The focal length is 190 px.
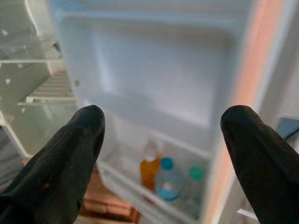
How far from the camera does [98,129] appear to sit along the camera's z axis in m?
0.091

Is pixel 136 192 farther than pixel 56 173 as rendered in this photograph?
Yes

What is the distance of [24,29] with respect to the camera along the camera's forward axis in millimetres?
751

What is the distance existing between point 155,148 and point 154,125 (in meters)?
0.146

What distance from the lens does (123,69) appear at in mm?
409

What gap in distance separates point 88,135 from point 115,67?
36.1cm

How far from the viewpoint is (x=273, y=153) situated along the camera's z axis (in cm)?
6.5

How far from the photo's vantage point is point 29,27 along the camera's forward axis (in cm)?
78.1

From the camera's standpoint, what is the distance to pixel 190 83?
1.065ft

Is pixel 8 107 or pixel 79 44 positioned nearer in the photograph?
pixel 79 44

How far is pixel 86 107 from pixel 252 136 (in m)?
0.077

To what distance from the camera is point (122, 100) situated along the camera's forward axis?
0.442 m

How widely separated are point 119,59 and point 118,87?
7.1 centimetres

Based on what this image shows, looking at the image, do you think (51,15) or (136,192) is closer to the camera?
(51,15)

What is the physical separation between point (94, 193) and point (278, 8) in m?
0.780

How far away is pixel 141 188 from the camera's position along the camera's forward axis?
0.523m

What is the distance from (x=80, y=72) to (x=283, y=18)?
355mm

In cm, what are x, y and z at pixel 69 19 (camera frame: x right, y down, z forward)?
(-14.3, -16.0, 33.5)

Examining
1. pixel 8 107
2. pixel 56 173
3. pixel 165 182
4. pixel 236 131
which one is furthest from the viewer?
pixel 8 107

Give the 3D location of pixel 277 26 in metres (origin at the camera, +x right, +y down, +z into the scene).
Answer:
(0.107, -0.071, 0.159)

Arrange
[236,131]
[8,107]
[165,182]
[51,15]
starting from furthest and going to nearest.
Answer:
[8,107] → [165,182] → [51,15] → [236,131]

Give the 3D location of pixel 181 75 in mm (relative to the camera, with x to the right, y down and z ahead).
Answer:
(55, -60, 327)

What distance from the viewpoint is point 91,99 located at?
0.446 m
